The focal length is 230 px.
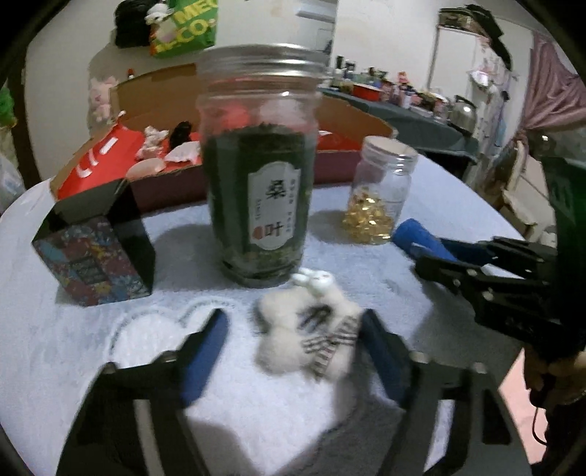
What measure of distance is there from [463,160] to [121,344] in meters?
1.928

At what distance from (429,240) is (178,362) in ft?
0.597

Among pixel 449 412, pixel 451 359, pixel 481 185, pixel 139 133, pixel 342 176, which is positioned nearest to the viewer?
pixel 449 412

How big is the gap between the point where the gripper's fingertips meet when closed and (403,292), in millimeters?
76

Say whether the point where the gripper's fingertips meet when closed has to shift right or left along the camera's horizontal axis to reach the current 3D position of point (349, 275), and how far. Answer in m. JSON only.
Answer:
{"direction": "right", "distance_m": 0.037}

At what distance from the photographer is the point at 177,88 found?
26.9 centimetres

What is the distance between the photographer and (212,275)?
0.449ft

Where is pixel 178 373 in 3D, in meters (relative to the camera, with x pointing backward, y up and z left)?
(-0.064, -0.042, 0.040)

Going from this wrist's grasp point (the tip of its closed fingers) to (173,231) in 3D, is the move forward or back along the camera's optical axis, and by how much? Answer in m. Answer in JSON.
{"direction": "forward", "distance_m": 0.030}

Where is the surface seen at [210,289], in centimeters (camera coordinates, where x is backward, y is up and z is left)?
(-12.9, -2.2, 5.0)

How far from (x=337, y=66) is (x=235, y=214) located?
5.131ft

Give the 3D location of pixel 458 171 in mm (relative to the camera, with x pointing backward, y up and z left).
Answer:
(-1301, 634, -1267)

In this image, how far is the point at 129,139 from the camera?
25.8 cm

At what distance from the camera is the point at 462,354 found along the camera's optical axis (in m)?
0.105

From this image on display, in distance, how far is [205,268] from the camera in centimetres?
14.0

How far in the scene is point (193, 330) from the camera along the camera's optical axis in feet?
0.361

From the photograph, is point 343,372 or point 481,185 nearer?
point 343,372

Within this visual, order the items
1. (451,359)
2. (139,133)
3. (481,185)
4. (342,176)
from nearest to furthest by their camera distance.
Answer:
(451,359) < (342,176) < (139,133) < (481,185)

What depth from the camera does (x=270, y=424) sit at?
8.1 cm

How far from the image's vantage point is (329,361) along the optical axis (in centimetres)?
9.4

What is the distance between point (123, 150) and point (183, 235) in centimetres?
23.5

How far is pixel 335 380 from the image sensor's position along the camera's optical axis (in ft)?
0.322

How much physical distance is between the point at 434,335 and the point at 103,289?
0.211 metres

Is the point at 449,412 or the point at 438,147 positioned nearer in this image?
the point at 449,412

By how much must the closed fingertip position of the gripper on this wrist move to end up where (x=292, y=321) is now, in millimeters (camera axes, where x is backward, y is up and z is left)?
(25, 2, 1)

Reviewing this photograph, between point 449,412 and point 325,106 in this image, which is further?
point 325,106

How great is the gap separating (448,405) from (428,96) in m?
1.805
